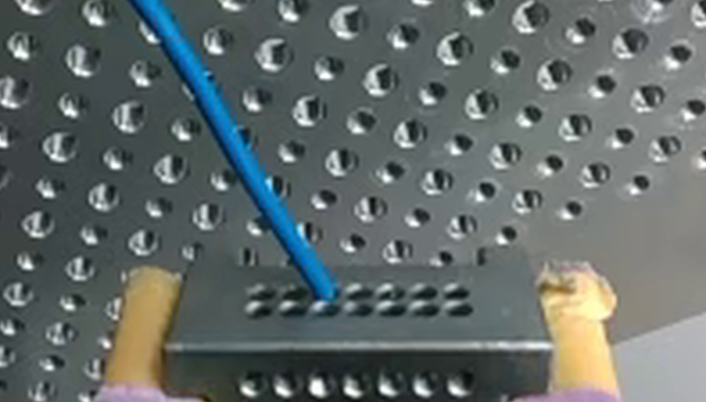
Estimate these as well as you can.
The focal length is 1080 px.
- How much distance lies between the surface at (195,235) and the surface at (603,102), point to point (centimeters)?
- Looks like 11.6 cm.
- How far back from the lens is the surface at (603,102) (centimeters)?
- I'd say 28.3 cm.
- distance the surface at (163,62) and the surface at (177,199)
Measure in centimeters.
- approx 4.5 cm
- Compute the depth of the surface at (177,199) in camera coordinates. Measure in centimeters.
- Roughly 28.8 cm.
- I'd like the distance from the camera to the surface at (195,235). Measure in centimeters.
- About 29.8 cm.
